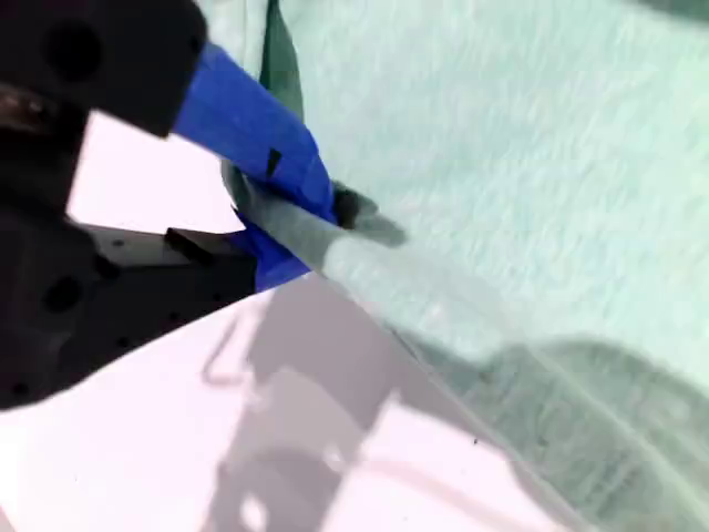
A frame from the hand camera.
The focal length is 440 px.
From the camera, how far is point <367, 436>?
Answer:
4.7 in
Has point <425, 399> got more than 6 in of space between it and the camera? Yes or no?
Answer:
no
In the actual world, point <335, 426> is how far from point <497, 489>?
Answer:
1.9 in
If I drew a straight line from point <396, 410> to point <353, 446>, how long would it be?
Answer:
0.7 in
